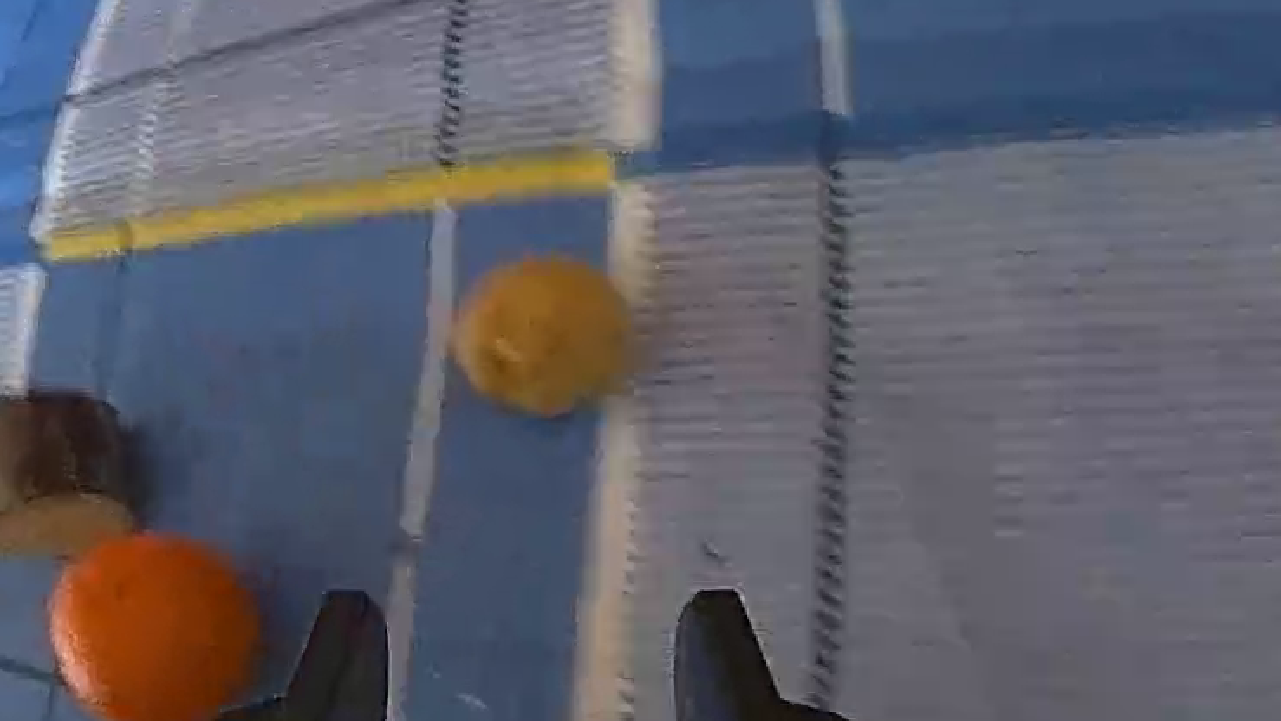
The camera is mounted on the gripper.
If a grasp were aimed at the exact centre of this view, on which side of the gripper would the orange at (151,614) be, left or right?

left

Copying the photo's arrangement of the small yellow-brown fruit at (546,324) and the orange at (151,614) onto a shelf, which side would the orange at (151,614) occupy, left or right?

left

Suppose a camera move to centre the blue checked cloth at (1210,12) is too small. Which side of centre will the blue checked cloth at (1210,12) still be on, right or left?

right

